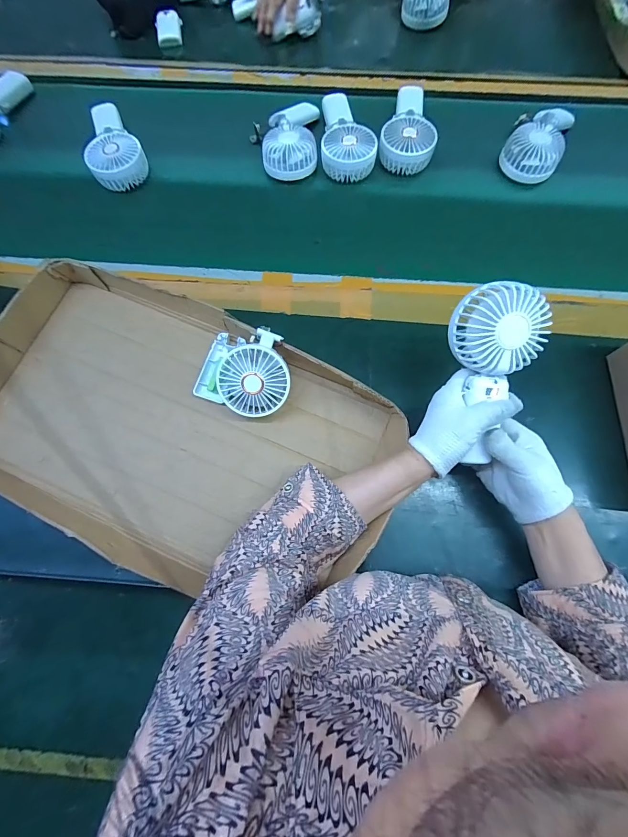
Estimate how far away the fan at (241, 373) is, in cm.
44.2
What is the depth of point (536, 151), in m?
0.535
